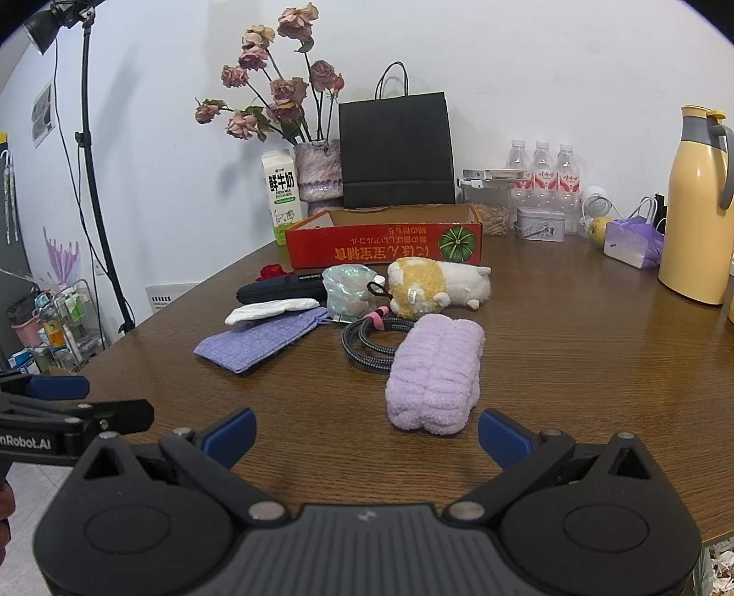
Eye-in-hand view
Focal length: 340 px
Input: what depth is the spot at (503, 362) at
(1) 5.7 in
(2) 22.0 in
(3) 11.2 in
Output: (3) 11.2 in
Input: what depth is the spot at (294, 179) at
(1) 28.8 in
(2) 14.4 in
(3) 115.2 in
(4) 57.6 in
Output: (1) 28.8 in
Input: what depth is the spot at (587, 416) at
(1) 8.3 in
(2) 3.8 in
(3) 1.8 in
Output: (1) 8.3 in
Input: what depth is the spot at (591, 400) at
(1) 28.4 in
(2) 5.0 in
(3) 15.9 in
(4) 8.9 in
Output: (4) 8.9 in
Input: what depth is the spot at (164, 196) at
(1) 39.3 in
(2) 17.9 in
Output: (1) 39.3 in
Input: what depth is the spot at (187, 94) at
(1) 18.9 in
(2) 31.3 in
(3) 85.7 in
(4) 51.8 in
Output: (2) 31.3 in
